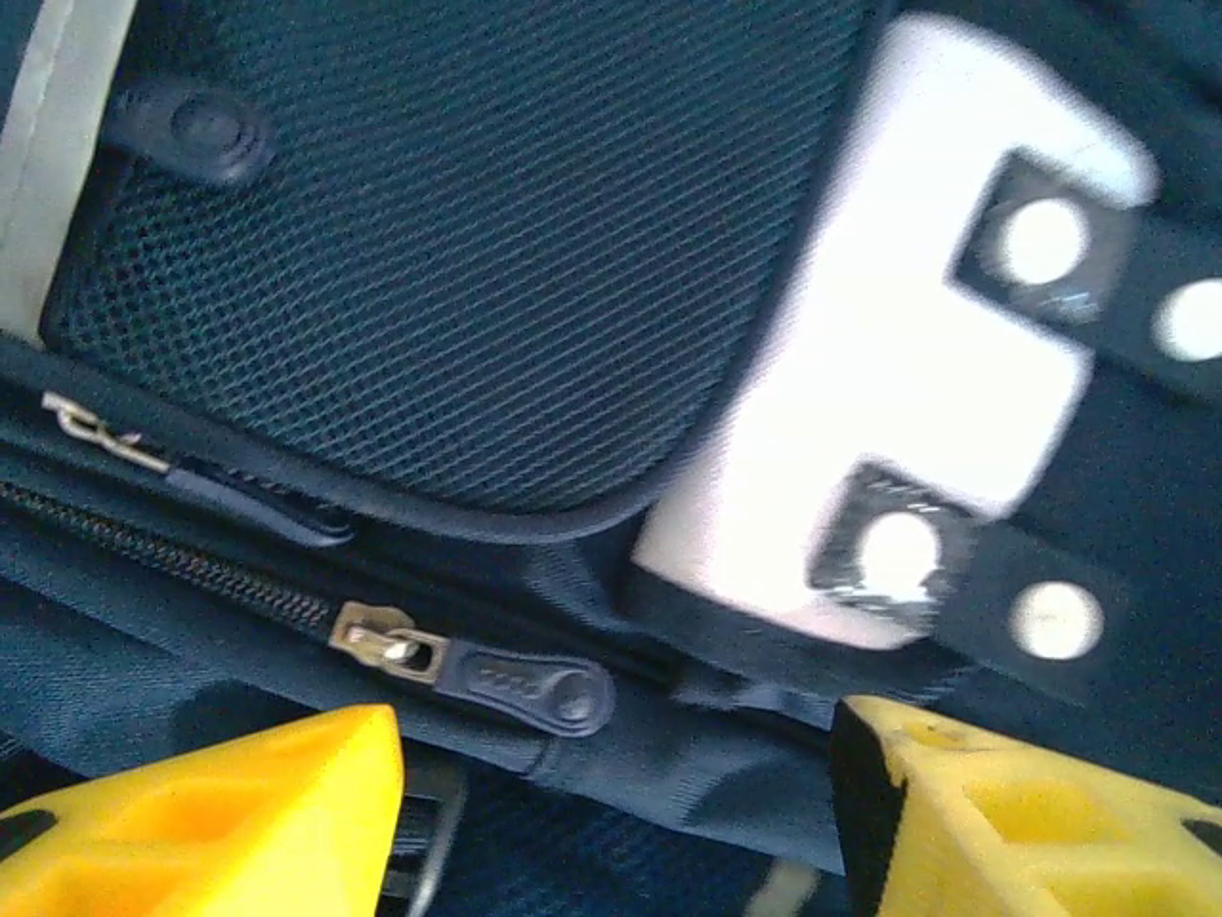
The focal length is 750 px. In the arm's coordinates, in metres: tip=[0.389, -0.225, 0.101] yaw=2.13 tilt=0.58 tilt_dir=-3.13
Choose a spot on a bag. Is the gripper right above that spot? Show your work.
Bag: at (396, 291)
Spot straight below the gripper: (545, 673)
Gap right in the image ≈ -0.025 m
Gap up in the image ≈ 0.060 m
Image right, in the arm's axes = (cos(yaw), sin(yaw)) = (cos(2.13), sin(2.13)) = (-0.531, 0.848)
Image up, in the arm's axes = (-sin(yaw), cos(yaw)) = (-0.848, -0.531)
Move = gap right × image right + gap up × image up = -0.025 × (-0.531, 0.848) + 0.060 × (-0.848, -0.531) = (-0.038, -0.053) m
New position = tip + move = (0.389, -0.225) + (-0.038, -0.053) = (0.351, -0.278) m
Distance to move = √((-0.038)² + (-0.053)²) = 0.065 m
Lined up (within 0.02 m)? 0.065 ≥ 0.02, so no
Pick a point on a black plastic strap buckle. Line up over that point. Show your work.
Black plastic strap buckle: at (434, 801)
Spot straight below the gripper: (545, 673)
Gap right in the image ≈ -0.018 m
Gap up in the image ≈ -0.024 m
Image right, in the arm's axes = (cos(yaw), sin(yaw)) = (cos(2.13), sin(2.13)) = (-0.531, 0.848)
Image up, in the arm's axes = (-sin(yaw), cos(yaw)) = (-0.848, -0.531)
Move = gap right × image right + gap up × image up = -0.018 × (-0.531, 0.848) + (-0.024) × (-0.848, -0.531) = (0.030, -0.003) m
New position = tip + move = (0.389, -0.225) + (0.030, -0.003) = (0.419, -0.228) m
Distance to move = √(0.030² + (-0.003)²) = 0.030 m
Lined up before the move (within 0.02 m)? 0.030 ≥ 0.02, so no
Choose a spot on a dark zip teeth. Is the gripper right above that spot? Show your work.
Dark zip teeth: at (235, 583)
Spot straight below the gripper: (545, 673)
Gap right in the image ≈ -0.049 m
Gap up in the image ≈ 0.016 m
Image right, in the arm's axes = (cos(yaw), sin(yaw)) = (cos(2.13), sin(2.13)) = (-0.531, 0.848)
Image up, in the arm's axes = (-sin(yaw), cos(yaw)) = (-0.848, -0.531)
Move = gap right × image right + gap up × image up = -0.049 × (-0.531, 0.848) + 0.016 × (-0.848, -0.531) = (0.012, -0.050) m
New position = tip + move = (0.389, -0.225) + (0.012, -0.050) = (0.401, -0.275) m
Distance to move = √(0.012² + (-0.050)²) = 0.051 m
Lined up (within 0.02 m)? 0.051 ≥ 0.02, so no
